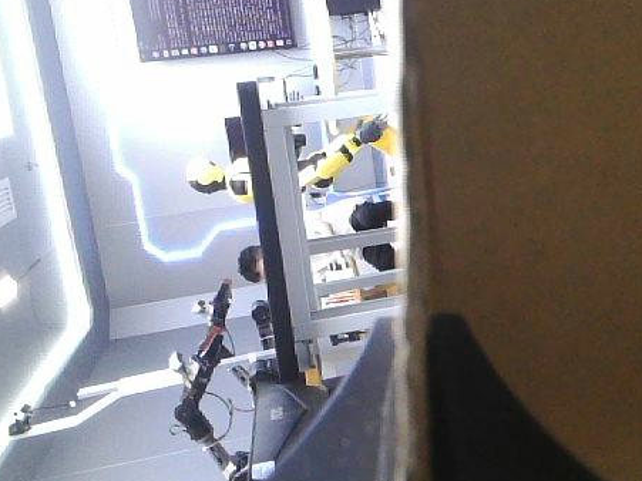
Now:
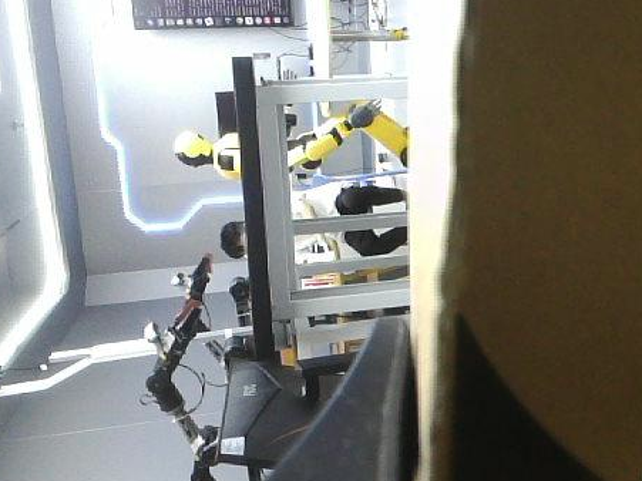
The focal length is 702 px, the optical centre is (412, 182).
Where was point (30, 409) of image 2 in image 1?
[62, 446]
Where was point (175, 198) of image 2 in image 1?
[192, 226]
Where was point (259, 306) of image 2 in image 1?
[280, 328]
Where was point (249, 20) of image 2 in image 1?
[253, 45]
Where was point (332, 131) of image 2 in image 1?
[341, 148]
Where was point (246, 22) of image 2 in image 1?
[250, 46]
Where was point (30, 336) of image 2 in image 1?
[58, 374]
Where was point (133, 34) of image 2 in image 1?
[139, 67]
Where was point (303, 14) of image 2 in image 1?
[305, 35]
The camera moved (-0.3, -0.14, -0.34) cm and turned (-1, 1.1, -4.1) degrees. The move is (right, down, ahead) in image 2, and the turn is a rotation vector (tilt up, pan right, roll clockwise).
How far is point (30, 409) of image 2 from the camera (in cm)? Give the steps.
Match in image 1: (62, 446)
Lens distortion: small
Corrected for the turn = (62, 446) rotated by (1, -1.1, 4.1) degrees = (30, 408)
Parallax in y = 408 − 409 = -1 px, too small to triangulate
Estimated depth ≈ 392.6 cm
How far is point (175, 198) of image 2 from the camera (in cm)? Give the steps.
Match in image 1: (192, 226)
Lens distortion: small
Corrected for the turn = (192, 226) rotated by (1, -1.1, 4.1) degrees = (175, 198)
Parallax in x = 175 − 175 = 0 px, too small to triangulate
Estimated depth ≈ 497.6 cm
